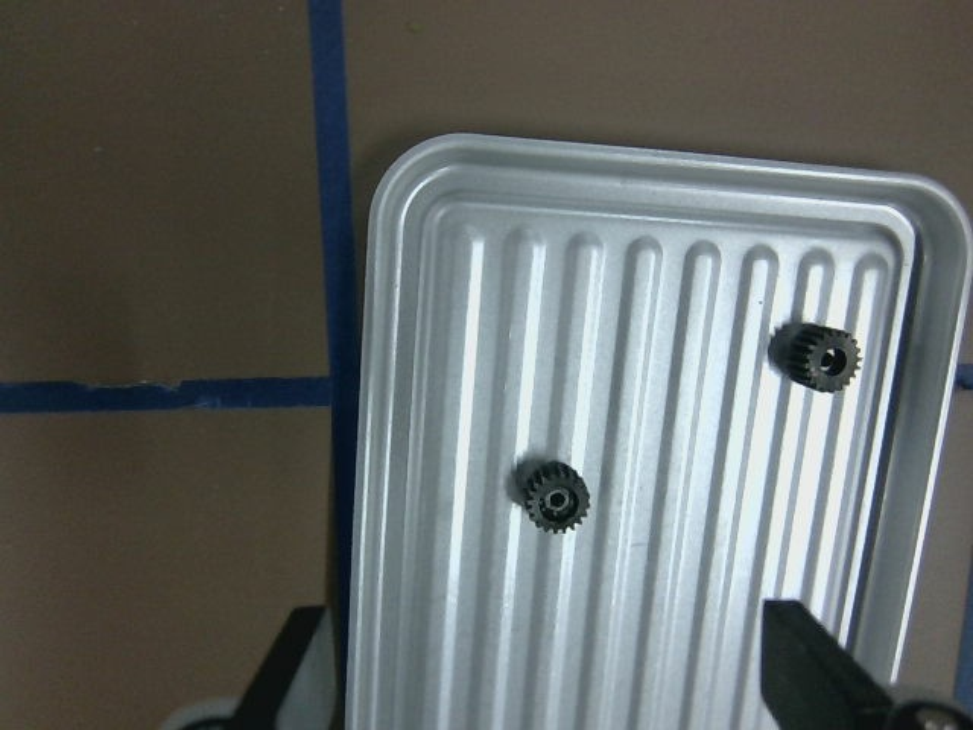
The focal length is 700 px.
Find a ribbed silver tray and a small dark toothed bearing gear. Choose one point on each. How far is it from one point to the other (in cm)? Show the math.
Ribbed silver tray: pixel (579, 303), depth ≈ 23.1 cm
Small dark toothed bearing gear: pixel (555, 490), depth ≈ 23.2 cm
Offset in the image plane ≈ 6.2 cm
Depth offset = 23.2 − 23.1 = 0.1 cm
Distance = √(offset in the image plane² + depth offset²) = √(6.2² + 0.1²) = 6.2 cm
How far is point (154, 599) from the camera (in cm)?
23.4
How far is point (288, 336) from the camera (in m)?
0.225
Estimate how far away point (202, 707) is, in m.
0.242
